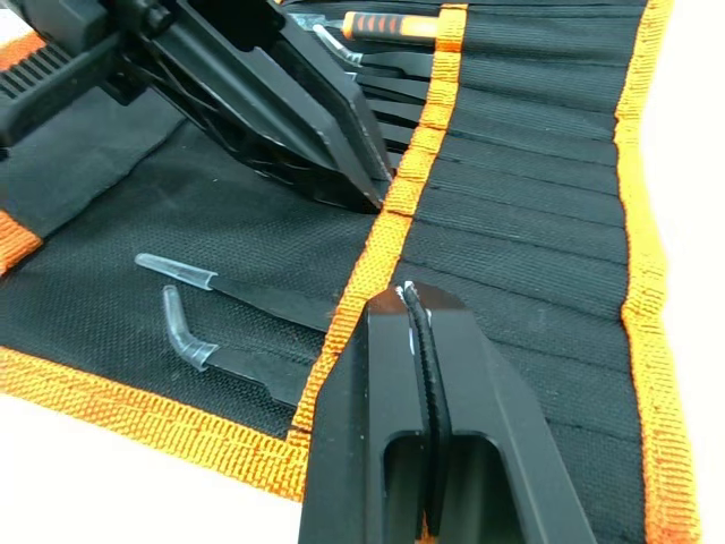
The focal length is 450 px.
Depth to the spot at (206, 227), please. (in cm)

12.8 cm

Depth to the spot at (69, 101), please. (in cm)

11.6 cm

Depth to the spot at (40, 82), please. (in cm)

10.6 cm

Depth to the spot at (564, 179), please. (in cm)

14.0 cm

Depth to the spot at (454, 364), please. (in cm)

6.6 cm

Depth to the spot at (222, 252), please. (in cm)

12.2 cm

